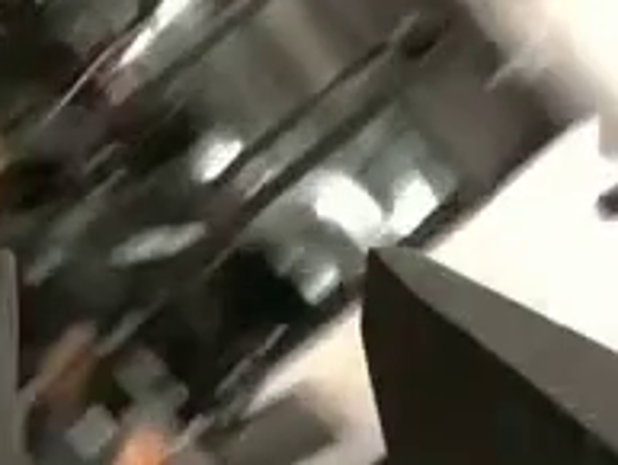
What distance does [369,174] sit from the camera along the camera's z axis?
3.350 m

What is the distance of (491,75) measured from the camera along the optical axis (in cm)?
343.1

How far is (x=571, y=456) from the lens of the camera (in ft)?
0.246

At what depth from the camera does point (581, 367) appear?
0.083m

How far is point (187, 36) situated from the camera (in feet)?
10.612

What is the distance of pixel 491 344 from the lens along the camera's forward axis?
0.086 m

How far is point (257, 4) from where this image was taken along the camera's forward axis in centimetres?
326.5

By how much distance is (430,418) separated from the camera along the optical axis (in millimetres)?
95
